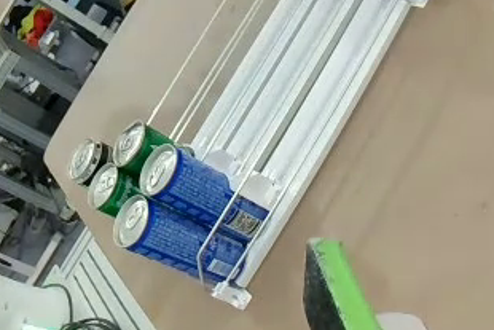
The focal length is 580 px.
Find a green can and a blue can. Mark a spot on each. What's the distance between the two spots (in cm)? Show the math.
Green can: at (113, 188), depth ≈ 58.2 cm
Blue can: at (177, 180), depth ≈ 51.6 cm
Offset in the image plane ≈ 6.8 cm
Depth offset = 58.2 − 51.6 = 6.6 cm
Straight-line distance = √(offset in the image plane² + depth offset²) = √(6.8² + 6.6²) = 9.5 cm
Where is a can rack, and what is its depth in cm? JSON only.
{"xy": [305, 58], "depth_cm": 66.5}
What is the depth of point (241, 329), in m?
0.55
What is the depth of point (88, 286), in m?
1.07
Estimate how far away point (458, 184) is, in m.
0.45
